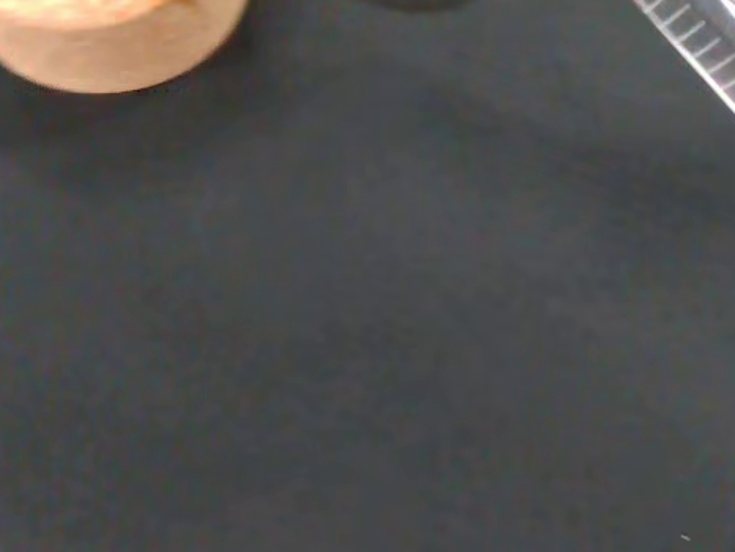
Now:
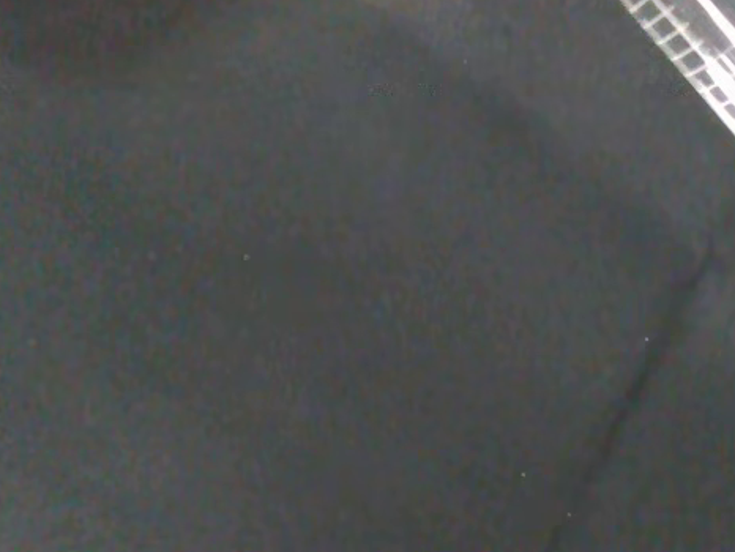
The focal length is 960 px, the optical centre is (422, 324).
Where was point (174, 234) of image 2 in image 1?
[240, 323]
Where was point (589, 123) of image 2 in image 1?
[672, 131]
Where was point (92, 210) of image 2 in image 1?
[154, 314]
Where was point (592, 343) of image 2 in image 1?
[734, 362]
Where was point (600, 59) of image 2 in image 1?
[668, 66]
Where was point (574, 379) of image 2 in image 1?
[723, 407]
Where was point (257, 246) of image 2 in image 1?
[328, 321]
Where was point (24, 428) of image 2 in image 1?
[104, 551]
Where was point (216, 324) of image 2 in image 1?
[295, 408]
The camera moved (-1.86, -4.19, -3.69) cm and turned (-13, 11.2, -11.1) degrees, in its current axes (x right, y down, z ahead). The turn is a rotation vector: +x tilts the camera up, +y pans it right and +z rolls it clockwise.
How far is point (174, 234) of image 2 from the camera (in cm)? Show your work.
Same point in image 1: (240, 323)
Lens distortion: small
With the camera's turn undone = (240, 323) rotated by (13, -11.2, 11.1) degrees = (53, 37)
Disparity in y = 37 − 234 = -197 px
Pixels from centre = 37 − 324 = -287 px
Depth = (focal length × move down − pixels from centre × move ahead) ÷ disparity = (960 × (-4.19) − (-287) × (-3.69)) ÷ (-197) = (-4022.4 − 1059.03) ÷ (-197) = -5081.43 ÷ (-197) = 25.8 cm
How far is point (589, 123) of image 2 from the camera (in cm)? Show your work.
Same point in image 1: (672, 131)
Lens distortion: small
With the camera's turn undone = (672, 131) rotated by (13, -11.2, 11.1) degrees = (544, -61)
Disparity in y = -61 − 123 = -184 px
Pixels from centre = -61 − 324 = -385 px
Depth = (focal length × move down − pixels from centre × move ahead) ÷ disparity = (960 × (-4.19) − (-385) × (-3.69)) ÷ (-184) = (-4022.4 − 1420.65) ÷ (-184) = -5443.05 ÷ (-184) = 29.6 cm
